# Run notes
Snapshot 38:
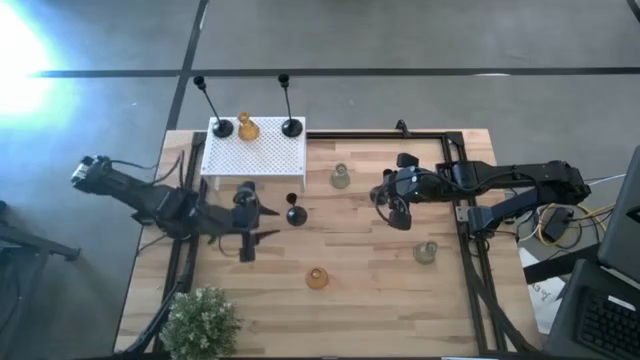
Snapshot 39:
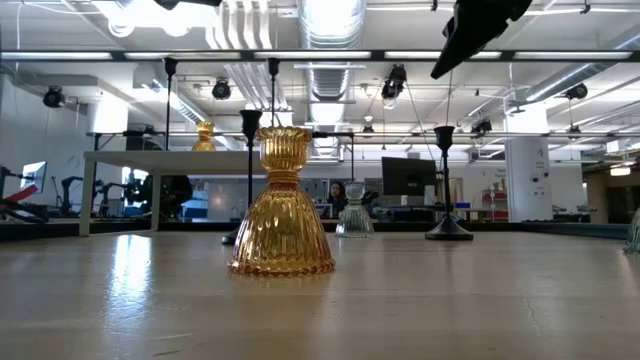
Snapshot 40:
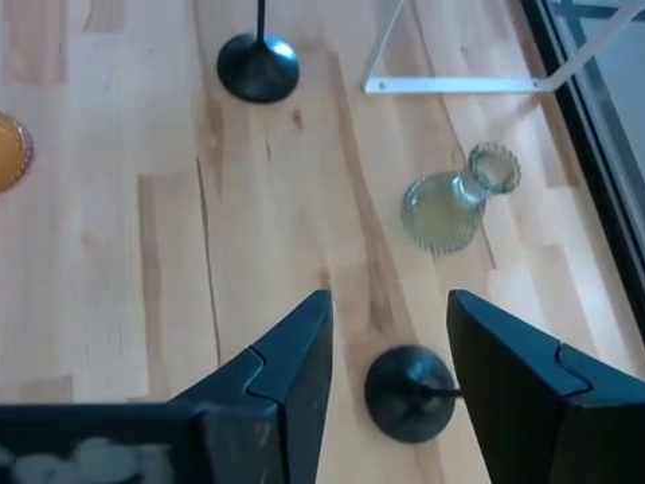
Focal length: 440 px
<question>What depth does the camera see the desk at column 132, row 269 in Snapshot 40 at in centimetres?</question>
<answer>Roughly 31.4 cm.</answer>
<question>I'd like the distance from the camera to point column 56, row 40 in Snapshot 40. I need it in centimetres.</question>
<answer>That's 35.6 cm.</answer>
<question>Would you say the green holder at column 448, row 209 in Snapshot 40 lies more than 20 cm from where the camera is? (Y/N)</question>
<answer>Y.</answer>
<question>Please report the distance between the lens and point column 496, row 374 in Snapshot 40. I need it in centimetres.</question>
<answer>7.7 cm from the camera.</answer>
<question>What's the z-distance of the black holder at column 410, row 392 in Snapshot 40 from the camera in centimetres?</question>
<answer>I'd estimate 30.2 cm.</answer>
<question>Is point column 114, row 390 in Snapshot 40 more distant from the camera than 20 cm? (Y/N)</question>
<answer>Y.</answer>
